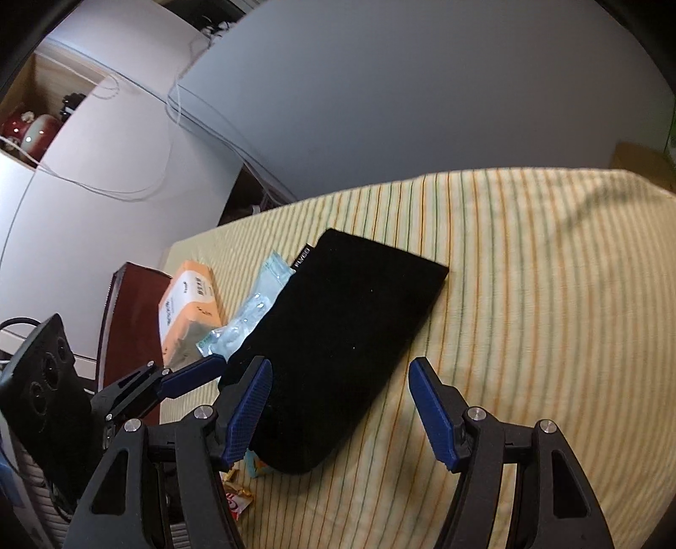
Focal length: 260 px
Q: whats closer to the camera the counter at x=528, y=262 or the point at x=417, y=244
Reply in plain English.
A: The counter at x=528, y=262 sits closer.
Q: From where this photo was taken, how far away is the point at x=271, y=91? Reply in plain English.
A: 41.2cm.
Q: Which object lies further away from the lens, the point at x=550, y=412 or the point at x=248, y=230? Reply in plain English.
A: The point at x=248, y=230, it's more distant.
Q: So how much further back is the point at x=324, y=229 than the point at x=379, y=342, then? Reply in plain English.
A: 7.3cm farther.
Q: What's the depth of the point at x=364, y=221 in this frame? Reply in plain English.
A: 19.1cm or so.
